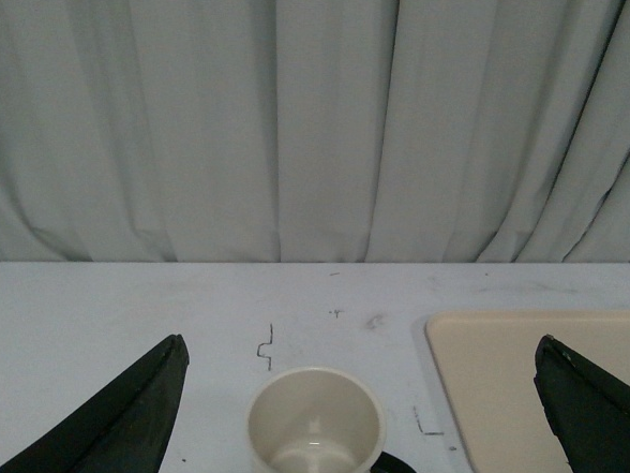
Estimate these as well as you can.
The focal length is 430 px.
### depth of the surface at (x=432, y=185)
approx. 52.7 cm

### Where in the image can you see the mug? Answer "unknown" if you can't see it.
(x=316, y=429)

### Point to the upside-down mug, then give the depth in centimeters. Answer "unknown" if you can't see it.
unknown

